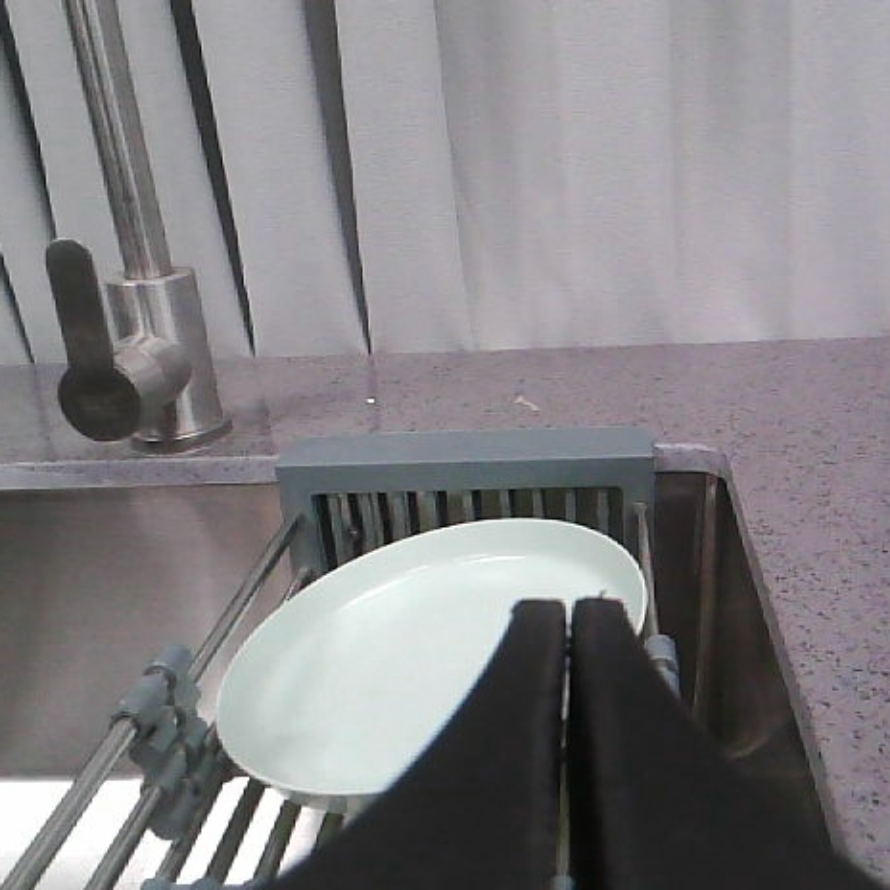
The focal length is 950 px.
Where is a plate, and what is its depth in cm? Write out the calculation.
Position in the image: (344, 685)
Edge pixels: (235, 759), (592, 532)
Size in the image = √((592 − 235)² + (759 − 532)²) = 423 px
Physical size ≈ 18.2 cm
Distance from the camera = focal length × physical size ÷ size in the image = 950 × 18.2 ÷ 423 = 40.9 cm
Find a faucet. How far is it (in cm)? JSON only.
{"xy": [139, 382], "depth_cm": 46.3}
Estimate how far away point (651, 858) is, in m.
0.065
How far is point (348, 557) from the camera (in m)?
0.506
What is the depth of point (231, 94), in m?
0.594
